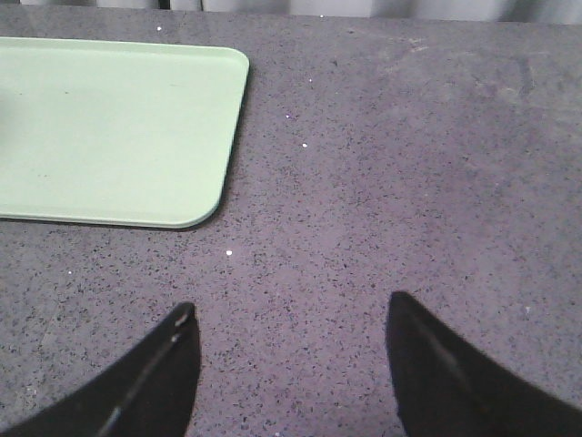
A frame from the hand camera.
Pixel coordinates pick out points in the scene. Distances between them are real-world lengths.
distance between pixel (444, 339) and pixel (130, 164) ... 38 centimeters.
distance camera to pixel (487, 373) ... 8 centimeters.
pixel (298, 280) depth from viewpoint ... 35 centimeters.
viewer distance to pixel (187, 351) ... 10 centimeters.
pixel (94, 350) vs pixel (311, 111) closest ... Pixel (94, 350).
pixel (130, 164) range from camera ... 42 centimeters.
